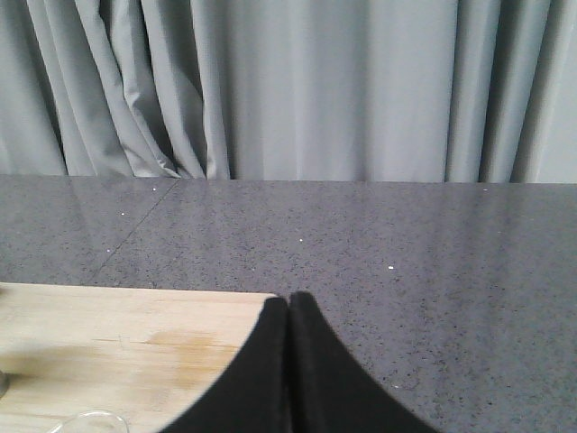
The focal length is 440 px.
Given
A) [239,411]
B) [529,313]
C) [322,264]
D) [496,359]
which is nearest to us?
[239,411]

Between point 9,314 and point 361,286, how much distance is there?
1.112 ft

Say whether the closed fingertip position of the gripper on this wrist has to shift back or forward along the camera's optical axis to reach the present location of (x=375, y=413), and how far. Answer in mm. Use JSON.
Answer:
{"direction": "back", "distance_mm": 51}

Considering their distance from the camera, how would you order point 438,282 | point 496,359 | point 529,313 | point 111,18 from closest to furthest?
point 496,359 → point 529,313 → point 438,282 → point 111,18

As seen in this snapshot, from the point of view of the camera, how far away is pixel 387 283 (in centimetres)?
46.6

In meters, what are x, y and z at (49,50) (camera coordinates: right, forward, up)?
(-0.362, 0.663, 0.232)

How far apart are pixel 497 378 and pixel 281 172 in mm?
469

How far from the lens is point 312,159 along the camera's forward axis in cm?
70.5

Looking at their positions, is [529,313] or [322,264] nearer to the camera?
[529,313]

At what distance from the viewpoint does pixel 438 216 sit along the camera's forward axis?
597 millimetres

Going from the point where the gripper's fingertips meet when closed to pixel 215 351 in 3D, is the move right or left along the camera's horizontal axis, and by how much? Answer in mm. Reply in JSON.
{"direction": "left", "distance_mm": 63}

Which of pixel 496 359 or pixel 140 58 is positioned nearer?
pixel 496 359

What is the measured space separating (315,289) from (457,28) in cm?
41.5

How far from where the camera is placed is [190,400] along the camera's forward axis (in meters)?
0.320

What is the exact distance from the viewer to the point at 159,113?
69.9 centimetres

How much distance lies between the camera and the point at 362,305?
0.436 m

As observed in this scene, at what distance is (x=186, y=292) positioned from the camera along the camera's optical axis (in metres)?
0.433

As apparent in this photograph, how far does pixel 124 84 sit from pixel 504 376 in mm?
606

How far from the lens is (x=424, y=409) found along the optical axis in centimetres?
32.8

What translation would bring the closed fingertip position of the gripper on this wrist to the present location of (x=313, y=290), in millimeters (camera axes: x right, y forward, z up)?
(22, 343, -55)

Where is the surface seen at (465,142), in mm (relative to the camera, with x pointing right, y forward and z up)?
(263, 672, 97)

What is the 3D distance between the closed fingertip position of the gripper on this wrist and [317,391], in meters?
0.045

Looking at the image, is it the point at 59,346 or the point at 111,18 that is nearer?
the point at 59,346

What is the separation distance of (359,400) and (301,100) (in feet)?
2.037

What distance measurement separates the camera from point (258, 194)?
678 millimetres

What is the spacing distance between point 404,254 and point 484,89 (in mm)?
296

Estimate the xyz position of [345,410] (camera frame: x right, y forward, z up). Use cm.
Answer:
(0.8, 6.7, -3.1)
